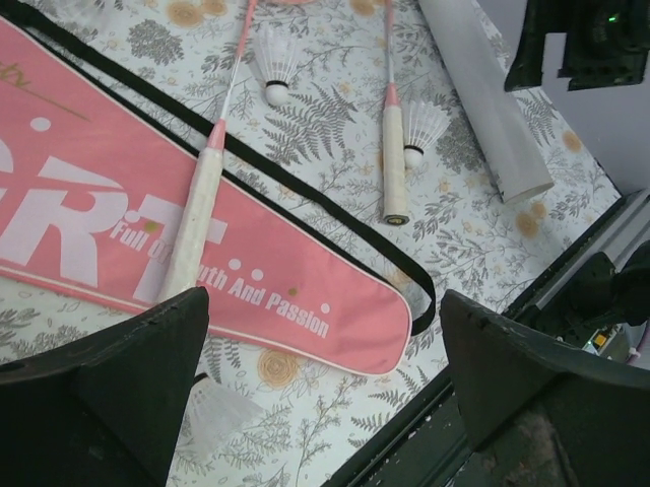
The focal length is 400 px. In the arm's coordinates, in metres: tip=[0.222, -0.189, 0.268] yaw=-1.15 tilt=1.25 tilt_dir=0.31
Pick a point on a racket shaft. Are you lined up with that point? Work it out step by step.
Racket shaft: pixel (181, 276)
Spot straight below the gripper: (232, 357)
Offset right in the picture ~ -0.056 m
Offset up in the picture ~ 0.062 m
Picture right, in the arm's axes = (cos(yaw), sin(yaw)) = (cos(-1.15), sin(-1.15)) = (0.408, -0.913)
Picture up, in the arm's axes = (-sin(yaw), cos(yaw)) = (0.913, 0.408)
Move = offset right * picture right + offset up * picture up = -0.056 * (0.408, -0.913) + 0.062 * (0.913, 0.408) = (0.034, 0.076) m
Target = tip + move = (0.222, -0.189) + (0.034, 0.076) = (0.256, -0.113) m
Length of the move = sqrt(0.034**2 + 0.076**2) = 0.083 m
Lined up (within 0.02 m)? 0.083 >= 0.02, so no
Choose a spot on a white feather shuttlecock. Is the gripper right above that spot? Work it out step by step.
White feather shuttlecock: pixel (425, 119)
Spot straight below the gripper: (232, 357)
Offset right in the picture ~ 0.200 m
Offset up in the picture ~ 0.294 m
Picture right, in the arm's axes = (cos(yaw), sin(yaw)) = (cos(-1.15), sin(-1.15)) = (0.408, -0.913)
Picture up, in the arm's axes = (-sin(yaw), cos(yaw)) = (0.913, 0.408)
Move = offset right * picture right + offset up * picture up = 0.200 * (0.408, -0.913) + 0.294 * (0.913, 0.408) = (0.350, -0.063) m
Target = tip + move = (0.222, -0.189) + (0.350, -0.063) = (0.572, -0.252) m
Length of the move = sqrt(0.350**2 + (-0.063)**2) = 0.356 m
Lined up (within 0.02 m)? 0.356 >= 0.02, so no
